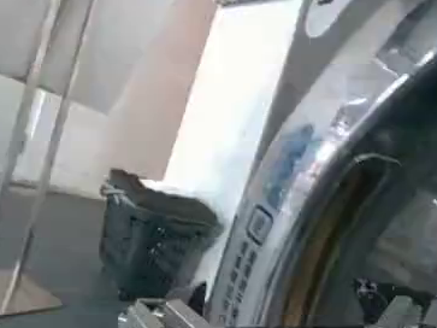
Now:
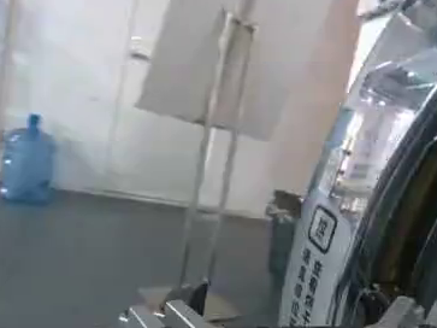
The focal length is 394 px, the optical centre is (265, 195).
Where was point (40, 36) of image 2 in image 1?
out of view
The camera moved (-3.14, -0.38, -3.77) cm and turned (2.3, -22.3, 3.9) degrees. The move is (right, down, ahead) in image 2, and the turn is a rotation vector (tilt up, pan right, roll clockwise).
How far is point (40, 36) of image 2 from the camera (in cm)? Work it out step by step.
In image 1: out of view, so can't triangulate
Estimated depth ≈ 194.8 cm
